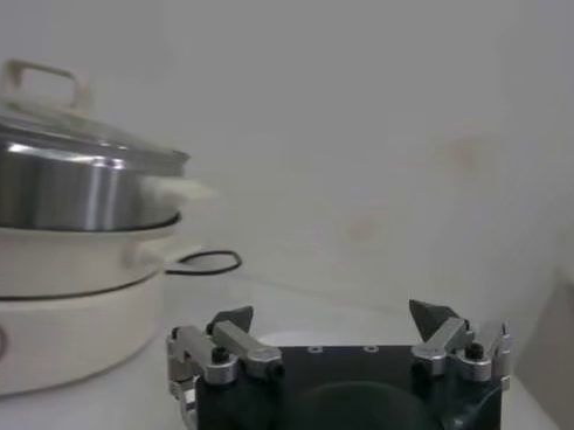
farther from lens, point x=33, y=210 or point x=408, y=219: Point x=408, y=219.
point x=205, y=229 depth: 74.9 centimeters.
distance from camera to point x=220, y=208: 74.0 centimeters.
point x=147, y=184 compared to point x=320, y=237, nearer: Point x=147, y=184.
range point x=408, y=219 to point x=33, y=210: 56.9 centimeters.
